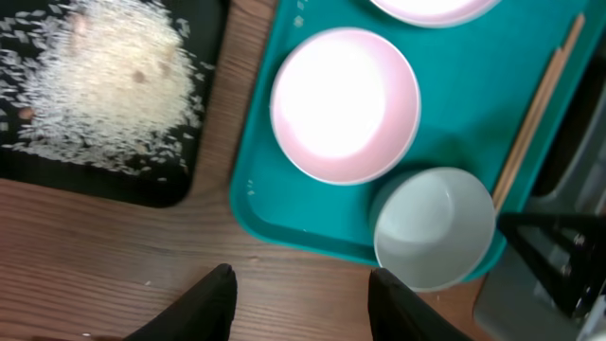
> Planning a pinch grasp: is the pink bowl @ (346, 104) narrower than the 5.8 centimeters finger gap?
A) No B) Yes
A
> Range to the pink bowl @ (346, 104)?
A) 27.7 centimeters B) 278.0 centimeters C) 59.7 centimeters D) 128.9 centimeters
A
